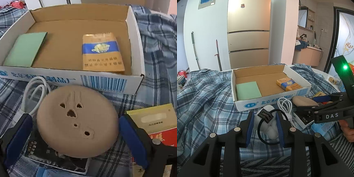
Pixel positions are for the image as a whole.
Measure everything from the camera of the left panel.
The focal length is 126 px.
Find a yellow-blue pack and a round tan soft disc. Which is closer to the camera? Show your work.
Yellow-blue pack: at (102, 53), depth ≈ 16.3 cm
Round tan soft disc: at (85, 104), depth ≈ 12.1 cm
Compare the depths: 12.1 < 16.3
Answer: round tan soft disc
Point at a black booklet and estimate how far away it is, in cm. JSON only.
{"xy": [55, 157], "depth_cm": 10.1}
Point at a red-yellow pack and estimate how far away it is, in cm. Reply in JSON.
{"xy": [157, 124], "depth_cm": 9.7}
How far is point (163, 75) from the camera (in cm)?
15.0
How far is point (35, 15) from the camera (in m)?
0.28
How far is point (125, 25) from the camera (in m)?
0.23
